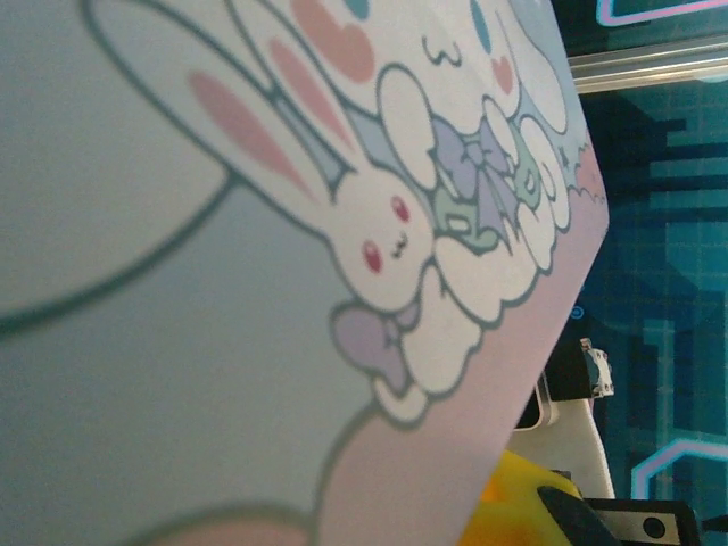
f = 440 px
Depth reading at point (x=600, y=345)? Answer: 59.7 cm
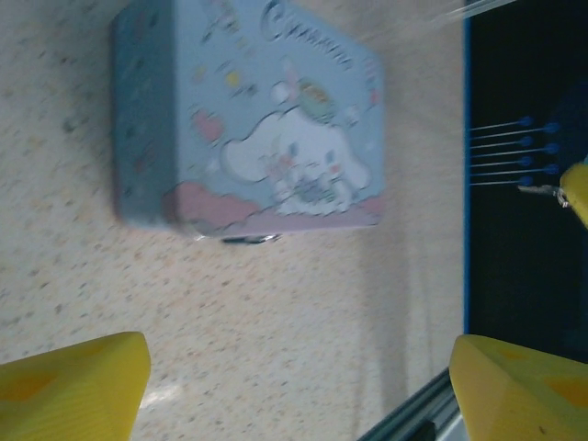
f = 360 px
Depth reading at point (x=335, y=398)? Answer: 35.6 cm
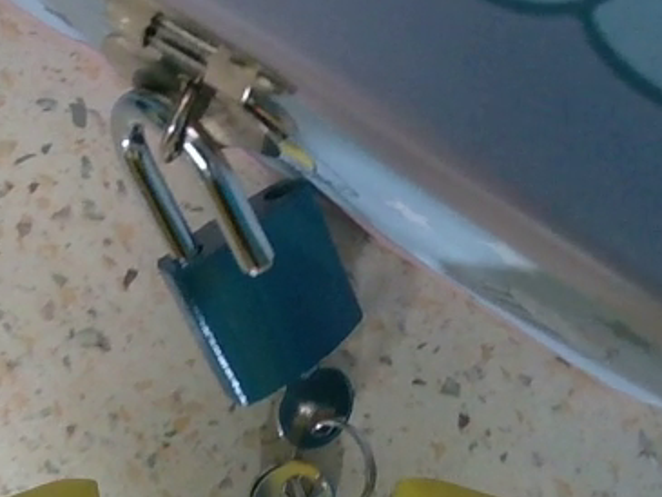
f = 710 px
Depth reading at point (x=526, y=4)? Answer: 4.6 cm
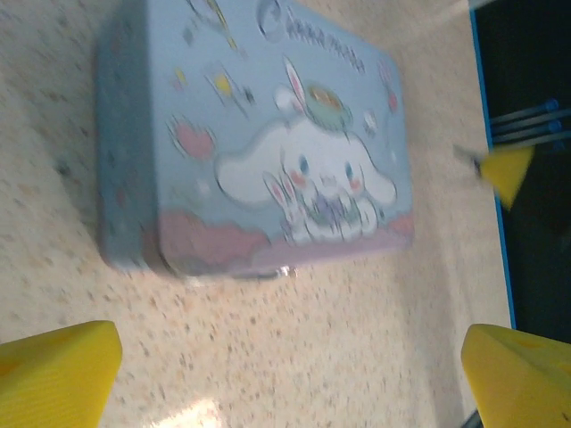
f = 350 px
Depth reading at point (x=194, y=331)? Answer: 19.4 cm
